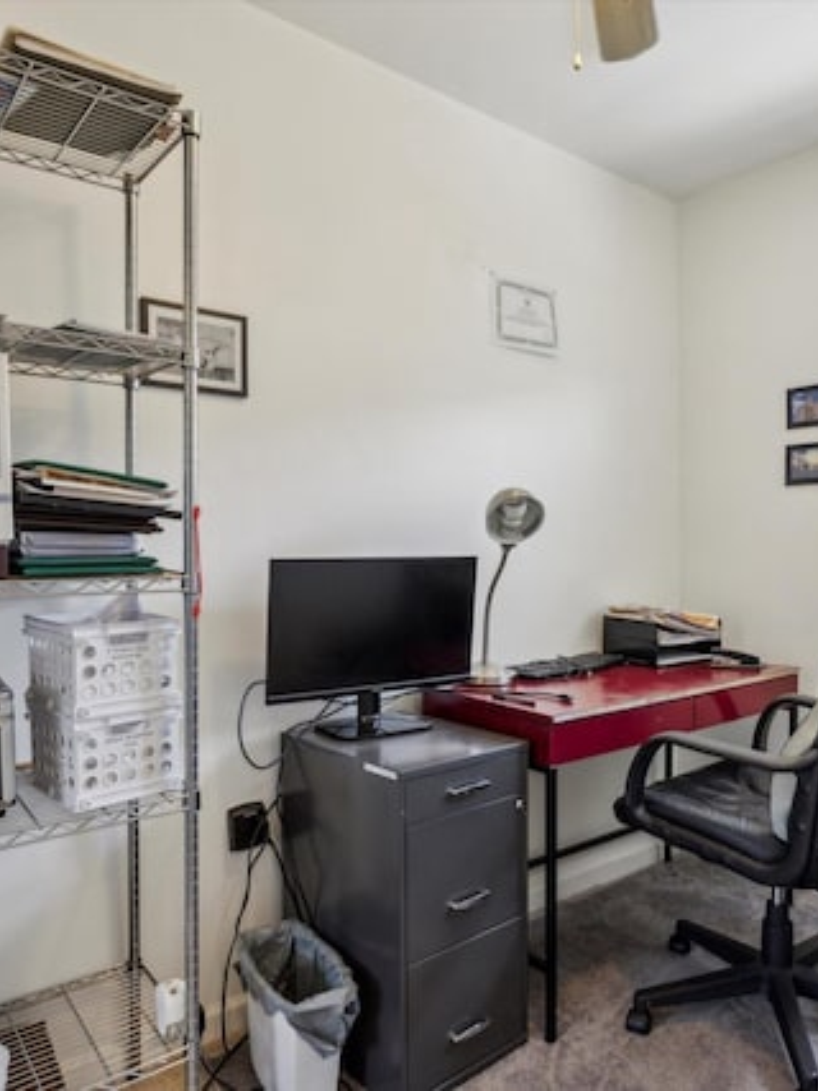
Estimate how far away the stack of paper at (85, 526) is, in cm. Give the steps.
Edge pixels: (12, 513), (180, 513)
True span ≈ 28.5 cm
Span in pixels = 180 − 12 = 168 px
Focal length ≈ 810 px
Distance = focal length × true span / span in pixels = 810 × 28.5 / 168 = 137.4 cm
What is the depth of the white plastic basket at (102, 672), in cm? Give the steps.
Edge pixels: (28, 666), (181, 666)
True span ≈ 27.2 cm
Span in pixels = 181 − 28 = 153 px
Distance = focal length × true span / span in pixels = 810 × 27.2 / 153 = 144.0 cm
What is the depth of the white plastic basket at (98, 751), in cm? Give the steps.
Edge pixels: (31, 757), (184, 757)
True span ≈ 27.2 cm
Span in pixels = 184 − 31 = 153 px
Distance = focal length × true span / span in pixels = 810 × 27.2 / 153 = 144.0 cm
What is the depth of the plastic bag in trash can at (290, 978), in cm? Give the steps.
Edge pixels: (242, 935), (352, 1029)
True span ≈ 31.6 cm
Span in pixels = √((352 − 242)² + (1029 − 935)²) = 145 px
Distance = focal length × true span / span in pixels = 810 × 31.6 / 145 = 176.5 cm
